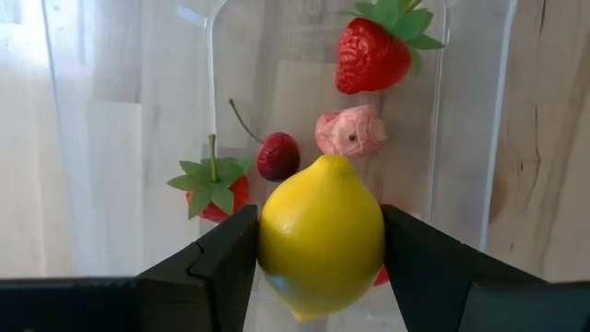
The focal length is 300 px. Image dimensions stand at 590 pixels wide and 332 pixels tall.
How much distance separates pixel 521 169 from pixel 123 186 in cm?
22.7

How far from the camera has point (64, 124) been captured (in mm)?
200

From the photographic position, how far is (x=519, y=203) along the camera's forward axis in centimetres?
13.7

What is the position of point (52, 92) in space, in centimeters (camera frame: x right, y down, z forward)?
(-16.5, -5.1, 19.8)

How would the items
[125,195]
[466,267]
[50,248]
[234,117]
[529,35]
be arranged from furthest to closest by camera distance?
[50,248] → [125,195] → [234,117] → [529,35] → [466,267]

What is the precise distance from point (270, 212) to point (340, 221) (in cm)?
2.2

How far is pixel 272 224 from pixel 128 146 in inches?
5.68

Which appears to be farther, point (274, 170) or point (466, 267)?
point (274, 170)

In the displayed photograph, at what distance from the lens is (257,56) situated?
157mm

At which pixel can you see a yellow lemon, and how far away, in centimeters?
[321,234], 8.5 centimeters

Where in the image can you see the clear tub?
(212, 110)

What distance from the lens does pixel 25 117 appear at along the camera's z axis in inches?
8.21

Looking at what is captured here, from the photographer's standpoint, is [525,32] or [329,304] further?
[525,32]

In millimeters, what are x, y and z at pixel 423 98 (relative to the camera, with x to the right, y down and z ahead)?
(59, -33, 140)

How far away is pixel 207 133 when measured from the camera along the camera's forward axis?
0.173m

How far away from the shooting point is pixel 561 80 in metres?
0.125

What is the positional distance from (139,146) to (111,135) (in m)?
0.023

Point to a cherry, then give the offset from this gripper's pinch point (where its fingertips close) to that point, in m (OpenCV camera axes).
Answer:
(279, 154), offset (-0.018, -0.026, 0.031)

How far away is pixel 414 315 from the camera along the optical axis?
0.081 m

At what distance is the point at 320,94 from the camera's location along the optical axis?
15.2 centimetres
